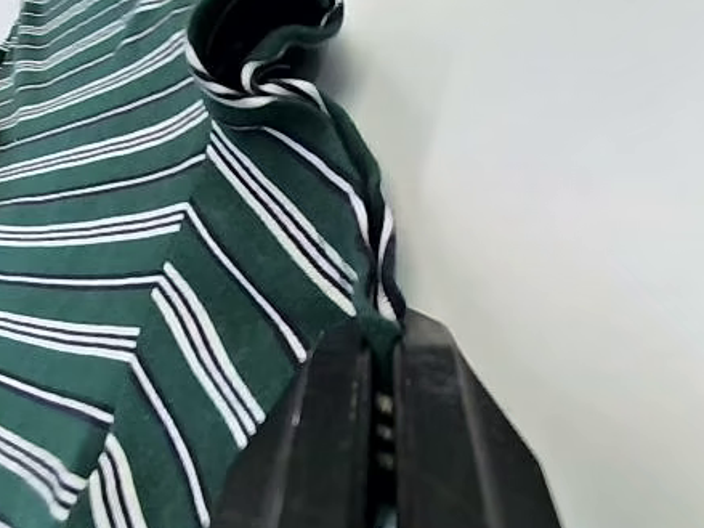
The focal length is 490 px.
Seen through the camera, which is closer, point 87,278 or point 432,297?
point 432,297

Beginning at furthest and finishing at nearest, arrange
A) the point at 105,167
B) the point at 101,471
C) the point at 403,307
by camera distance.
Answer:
the point at 105,167, the point at 101,471, the point at 403,307

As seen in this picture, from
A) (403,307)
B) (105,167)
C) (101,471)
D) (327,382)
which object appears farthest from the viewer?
(105,167)

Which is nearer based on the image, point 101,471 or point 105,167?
point 101,471

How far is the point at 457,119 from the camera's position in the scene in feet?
0.403

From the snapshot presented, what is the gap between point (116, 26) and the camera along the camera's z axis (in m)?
0.262

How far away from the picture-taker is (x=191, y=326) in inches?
5.66

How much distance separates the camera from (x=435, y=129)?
12.6cm

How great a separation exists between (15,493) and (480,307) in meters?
0.168

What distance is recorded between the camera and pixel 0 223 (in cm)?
25.7

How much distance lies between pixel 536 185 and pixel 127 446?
0.430ft

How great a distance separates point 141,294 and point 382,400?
114 millimetres

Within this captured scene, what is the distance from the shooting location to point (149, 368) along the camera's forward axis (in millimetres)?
150

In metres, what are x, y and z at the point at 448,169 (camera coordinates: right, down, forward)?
(0.024, -0.023, 0.119)

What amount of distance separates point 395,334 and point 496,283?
33mm

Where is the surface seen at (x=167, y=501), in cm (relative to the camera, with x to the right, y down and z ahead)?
(-4.6, 6.0, 12.8)

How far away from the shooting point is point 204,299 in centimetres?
14.4

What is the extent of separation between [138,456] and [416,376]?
103 millimetres

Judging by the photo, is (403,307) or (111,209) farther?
(111,209)

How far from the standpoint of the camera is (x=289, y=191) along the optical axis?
5.35 inches

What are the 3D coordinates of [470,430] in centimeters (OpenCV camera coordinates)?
(1.6, 2.2, 6.3)

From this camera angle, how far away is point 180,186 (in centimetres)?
17.3
